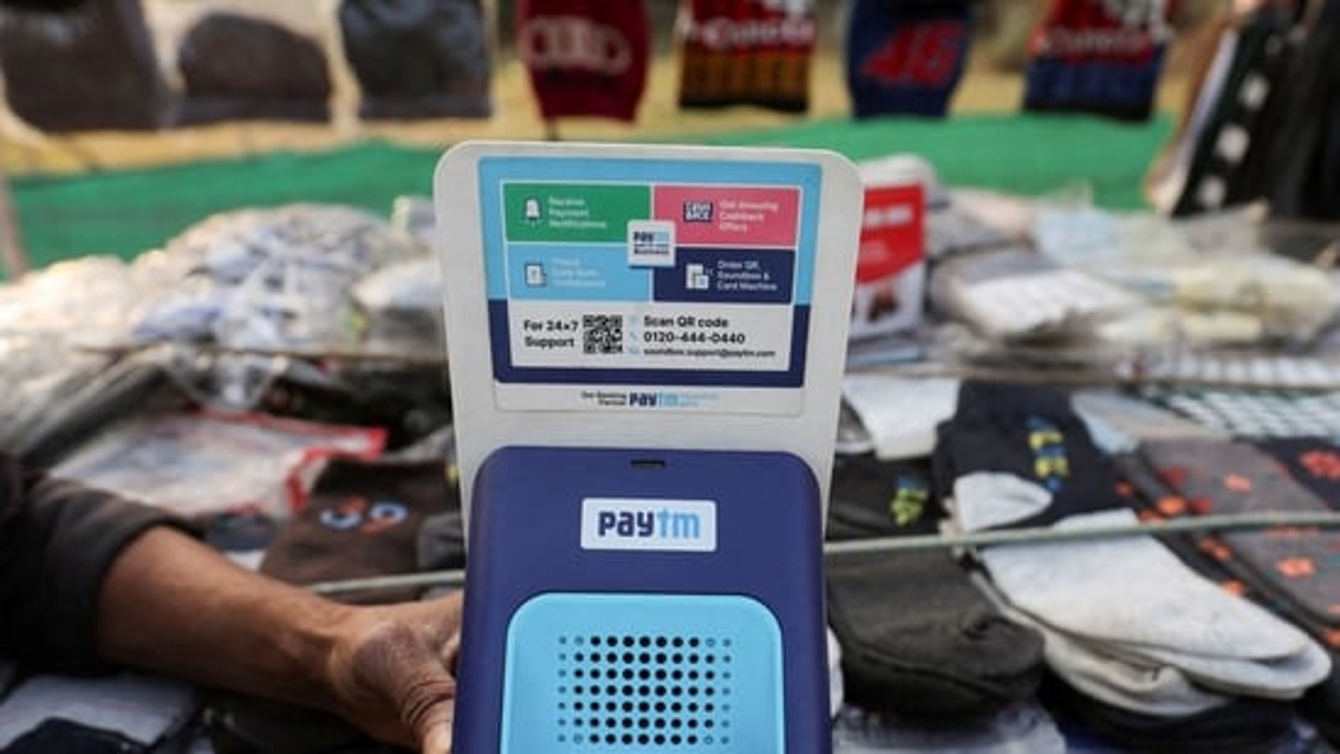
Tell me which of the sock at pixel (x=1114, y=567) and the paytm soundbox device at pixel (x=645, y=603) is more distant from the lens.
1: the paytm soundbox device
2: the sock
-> 2: the sock
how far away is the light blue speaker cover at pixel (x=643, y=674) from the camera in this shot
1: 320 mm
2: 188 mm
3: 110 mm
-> 1: 320 mm
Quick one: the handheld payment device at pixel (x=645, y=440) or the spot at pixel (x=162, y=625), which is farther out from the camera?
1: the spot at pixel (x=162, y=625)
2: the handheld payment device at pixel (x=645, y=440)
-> 1: the spot at pixel (x=162, y=625)
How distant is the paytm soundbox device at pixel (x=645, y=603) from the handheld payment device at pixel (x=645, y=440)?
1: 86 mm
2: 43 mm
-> 2: 43 mm
